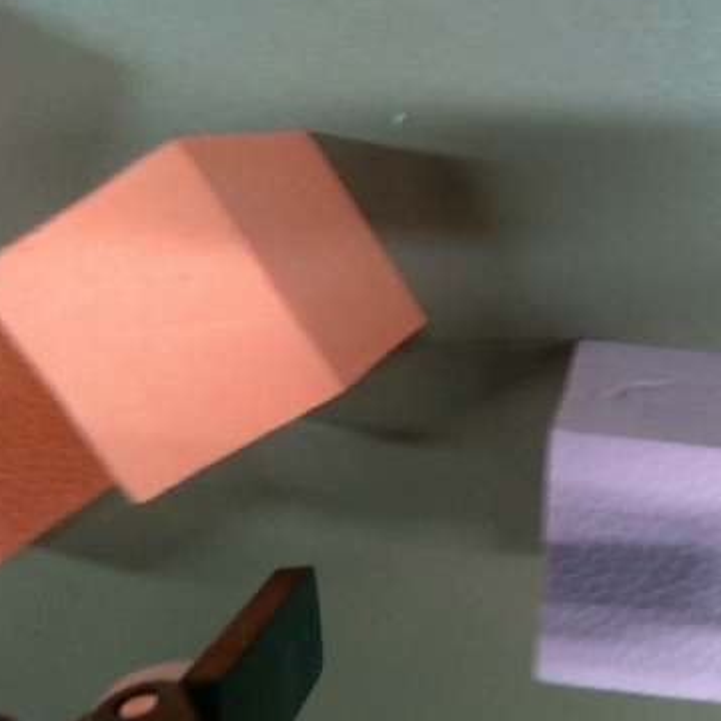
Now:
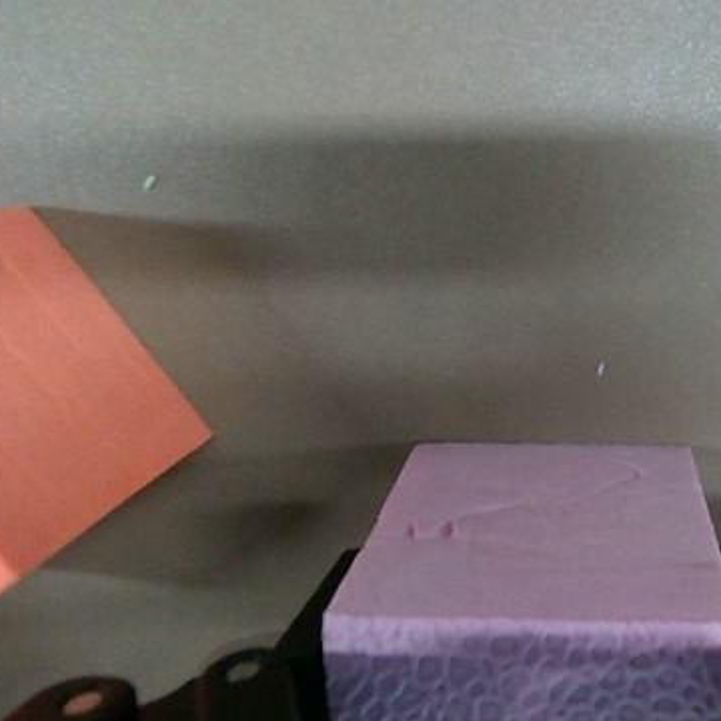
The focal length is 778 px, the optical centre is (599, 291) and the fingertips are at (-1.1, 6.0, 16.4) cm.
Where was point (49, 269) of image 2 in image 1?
[323, 180]
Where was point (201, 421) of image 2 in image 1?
[420, 309]
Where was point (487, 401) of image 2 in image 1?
[641, 312]
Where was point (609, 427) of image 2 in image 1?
out of view
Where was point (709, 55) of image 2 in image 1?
out of view
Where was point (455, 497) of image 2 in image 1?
[624, 374]
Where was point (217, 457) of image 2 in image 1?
[427, 339]
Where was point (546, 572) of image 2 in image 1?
[704, 422]
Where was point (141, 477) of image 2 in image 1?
[392, 341]
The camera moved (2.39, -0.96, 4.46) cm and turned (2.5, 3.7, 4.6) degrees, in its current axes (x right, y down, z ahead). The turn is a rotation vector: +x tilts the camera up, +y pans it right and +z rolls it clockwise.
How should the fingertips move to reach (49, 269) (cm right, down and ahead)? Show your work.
Match in image 1: (323, 180)
Lens distortion: small
Corrected for the turn = (323, 180) rotated by (-2.5, -3.7, -4.6) degrees = (260, 237)
Disparity in x = 260 - 49 = 211 px
Pixels from centre = 260 - 599 = -339 px
Depth = (focal length × move right - pixels from centre × move ahead) / disparity = (778 × 2.39 - (-339) × 4.46) / 211 = (1859.42 - (-1511.94)) / 211 = 3371.36 / 211 = 16.0 cm
Right of the camera ≈ -11.5 cm
Down from the camera ≈ -0.5 cm
Offset = (right, down, depth) - fingertips = (-11.5, -0.5, 16.0) - (-1.1, 6.0, 16.4) = (-10.4, -6.5, -0.4) cm
Would closing now pinch that exact spot? no
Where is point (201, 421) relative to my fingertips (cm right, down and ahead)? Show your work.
Match in image 1: (420, 309)
Lens distortion: small
Corrected for the turn = (420, 309) rotated by (-2.5, -3.7, -4.6) degrees = (369, 360)
Disparity in x = 369 - 201 = 168 px
Pixels from centre = 369 - 599 = -230 px
Depth = (focal length × move right - pixels from centre × move ahead) / disparity = (778 × 2.39 - (-230) × 4.46) / 168 = (1859.42 - (-1025.8)) / 168 = 2885.22 / 168 = 17.2 cm
Right of the camera = (x - centre x) × depth / focal length = (201 - 599) × 17.2 / 778 = -8.8 cm
Down from the camera = (y - centre y) × depth / focal length = (421 - 291) × 17.2 / 778 = 2.9 cm
Offset = (right, down, depth) - fingertips = (-8.8, 2.9, 17.2) - (-1.1, 6.0, 16.4) = (-7.7, -3.1, 0.8) cm
Would closing now pinch that exact spot? no
